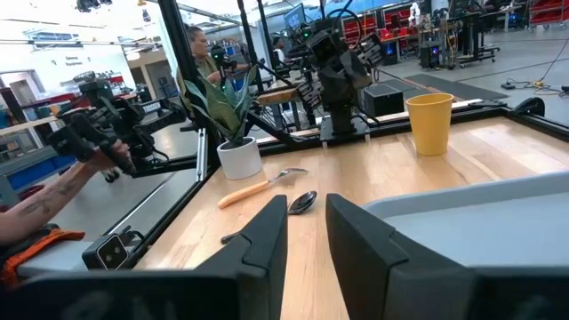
- Next: point (x=148, y=60) or point (x=354, y=116), which is closer to the camera? Answer in a sentence.
- It looks like point (x=354, y=116) is nearer.
- Next: point (x=19, y=181) or point (x=279, y=236), which is closer to the camera? Answer in a sentence.
- It looks like point (x=279, y=236) is nearer.
- Next: point (x=285, y=307) or point (x=365, y=188), which is closer to the camera? Answer in a sentence.
- It looks like point (x=285, y=307) is nearer.
- Please compute the straight-line distance between point (x=148, y=60) and point (x=354, y=116). Tell me briefly.
- Straight line: 5112 millimetres.
- Point (x=554, y=103) is how far from point (x=279, y=236)? Tell me briefly.
- roughly 3905 millimetres
